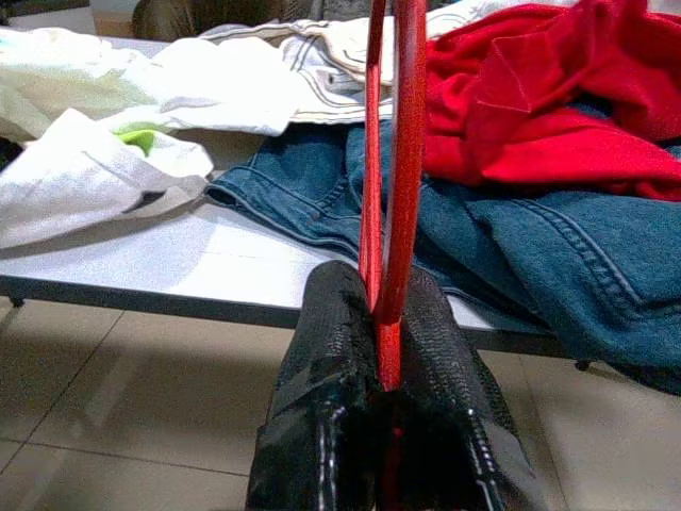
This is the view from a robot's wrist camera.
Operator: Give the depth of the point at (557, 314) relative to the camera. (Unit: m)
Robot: Looks like 0.185 m.
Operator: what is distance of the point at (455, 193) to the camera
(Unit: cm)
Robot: It's 23.8 cm away.
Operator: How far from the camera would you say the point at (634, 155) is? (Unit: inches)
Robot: The depth is 8.4 in.
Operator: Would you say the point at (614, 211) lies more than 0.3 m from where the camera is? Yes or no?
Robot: no
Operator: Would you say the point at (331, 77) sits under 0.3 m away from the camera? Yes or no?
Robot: no
